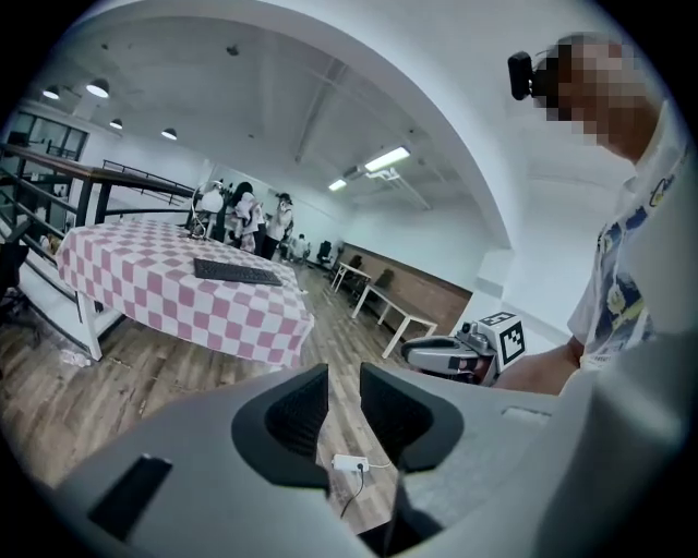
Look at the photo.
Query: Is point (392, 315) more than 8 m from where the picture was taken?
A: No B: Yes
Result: A
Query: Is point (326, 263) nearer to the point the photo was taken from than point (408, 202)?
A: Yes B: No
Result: B
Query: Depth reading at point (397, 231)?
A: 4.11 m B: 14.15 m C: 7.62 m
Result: A
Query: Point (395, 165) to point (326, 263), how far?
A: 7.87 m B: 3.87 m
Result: B
